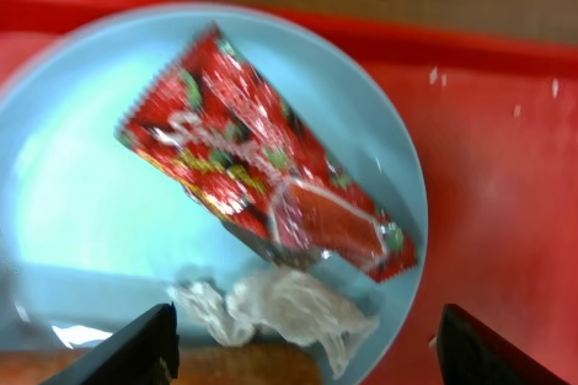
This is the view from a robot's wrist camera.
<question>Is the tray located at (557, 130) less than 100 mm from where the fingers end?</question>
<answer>no</answer>
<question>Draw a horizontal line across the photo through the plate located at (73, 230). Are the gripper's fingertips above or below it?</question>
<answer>The gripper's fingertips appear below the plate located at (73, 230) in the photo.</answer>
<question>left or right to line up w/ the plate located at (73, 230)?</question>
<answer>Left for the plate located at (73, 230).</answer>
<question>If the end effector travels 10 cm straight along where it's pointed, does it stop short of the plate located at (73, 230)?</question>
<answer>no</answer>
